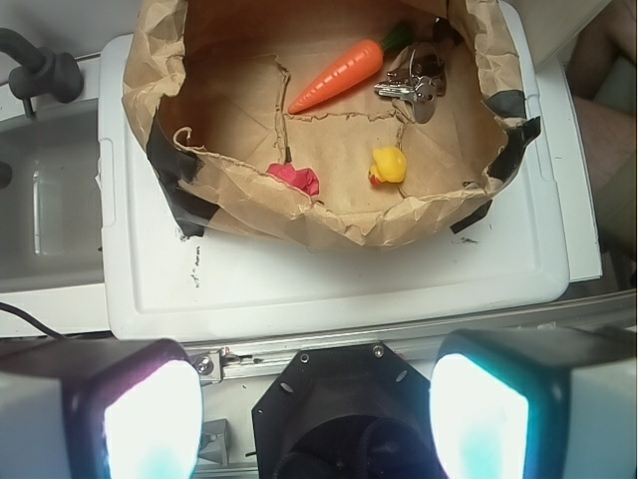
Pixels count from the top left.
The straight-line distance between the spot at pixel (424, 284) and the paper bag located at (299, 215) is 16.9 centimetres.
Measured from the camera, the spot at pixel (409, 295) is 28.7 centimetres away.
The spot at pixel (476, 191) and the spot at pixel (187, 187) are 16.0 centimetres apart.
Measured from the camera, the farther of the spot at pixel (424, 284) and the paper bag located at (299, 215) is the spot at pixel (424, 284).
